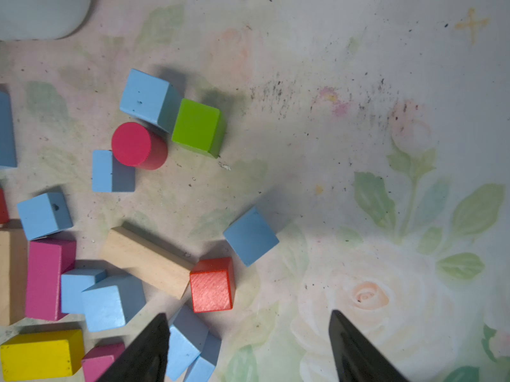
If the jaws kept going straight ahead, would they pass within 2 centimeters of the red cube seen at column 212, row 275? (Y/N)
N.
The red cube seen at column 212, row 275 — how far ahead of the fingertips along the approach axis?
About 5.5 centimeters.
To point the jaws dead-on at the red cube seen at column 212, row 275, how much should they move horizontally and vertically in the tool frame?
Left: 2.4 centimeters; down: 3.0 centimeters.
